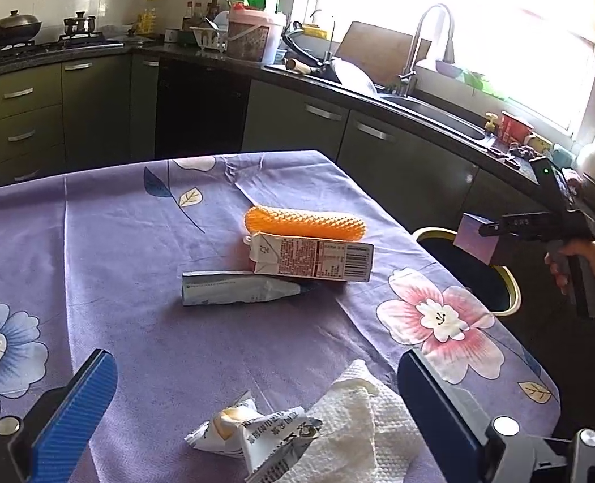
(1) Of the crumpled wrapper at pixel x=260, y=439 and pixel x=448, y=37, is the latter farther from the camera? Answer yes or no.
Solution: Yes
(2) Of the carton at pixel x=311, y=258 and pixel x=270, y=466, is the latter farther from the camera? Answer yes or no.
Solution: No
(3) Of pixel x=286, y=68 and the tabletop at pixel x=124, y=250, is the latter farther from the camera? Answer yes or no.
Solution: No
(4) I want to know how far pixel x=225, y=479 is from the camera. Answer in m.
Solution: ~0.178 metres
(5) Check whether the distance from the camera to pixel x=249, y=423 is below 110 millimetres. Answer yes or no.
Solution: No
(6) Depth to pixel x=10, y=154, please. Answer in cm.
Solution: ~119.5 centimetres
